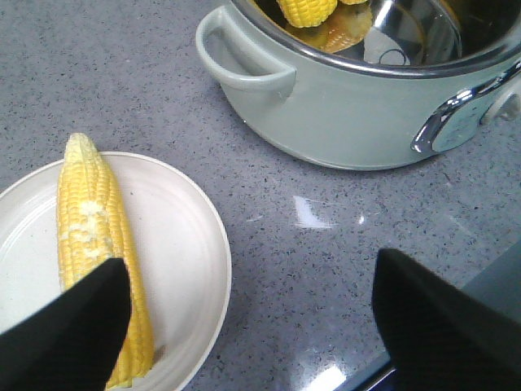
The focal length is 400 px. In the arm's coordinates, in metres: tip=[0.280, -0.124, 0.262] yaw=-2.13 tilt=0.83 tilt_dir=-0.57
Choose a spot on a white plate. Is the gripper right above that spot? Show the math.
White plate: at (180, 235)
Going straight down, the gripper lands at: (241, 333)
Error right in the picture ≈ -0.050 m
Error up in the picture ≈ 0.070 m
Picture right, in the arm's axes = (cos(yaw), sin(yaw)) = (cos(-2.13), sin(-2.13)) = (-0.531, -0.848)
Picture up, in the arm's axes = (-sin(yaw), cos(yaw)) = (0.848, -0.531)
Move = error right · picture right + error up · picture up = -0.050 · (-0.531, -0.848) + 0.070 · (0.848, -0.531) = (0.086, 0.005) m
Goal = tip + move = (0.280, -0.124) + (0.086, 0.005) = (0.366, -0.119) m
Length of the move = √(0.086² + 0.005²) = 0.086 m
Lined up (within 0.02 m)? 0.086 ≥ 0.02, so no
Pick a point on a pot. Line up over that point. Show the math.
Pot: at (391, 101)
Going straight down, the gripper lands at: (241, 333)
Error right in the picture ≈ 0.089 m
Error up in the picture ≈ 0.127 m
Picture right, in the arm's axes = (cos(yaw), sin(yaw)) = (cos(-2.13), sin(-2.13)) = (-0.531, -0.848)
Picture up, in the arm's axes = (-sin(yaw), cos(yaw)) = (0.848, -0.531)
Move = error right · picture right + error up · picture up = 0.089 · (-0.531, -0.848) + 0.127 · (0.848, -0.531) = (0.060, -0.143) m
Goal = tip + move = (0.280, -0.124) + (0.060, -0.143) = (0.340, -0.267) m
Length of the move = √(0.060² + (-0.143)²) = 0.155 m
Lined up before moving (within 0.02 m)? 0.155 ≥ 0.02, so no
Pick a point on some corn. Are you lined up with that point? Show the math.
Corn: at (94, 234)
Going straight down, the gripper lands at: (241, 333)
Error right in the picture ≈ -0.101 m
Error up in the picture ≈ 0.057 m
Picture right, in the arm's axes = (cos(yaw), sin(yaw)) = (cos(-2.13), sin(-2.13)) = (-0.531, -0.848)
Picture up, in the arm's axes = (-sin(yaw), cos(yaw)) = (0.848, -0.531)
Move = error right · picture right + error up · picture up = -0.101 · (-0.531, -0.848) + 0.057 · (0.848, -0.531) = (0.102, 0.055) m
Goal = tip + move = (0.280, -0.124) + (0.102, 0.055) = (0.382, -0.069) m
Length of the move = √(0.102² + 0.055²) = 0.116 m
Lined up (within 0.02 m)? 0.116 ≥ 0.02, so no
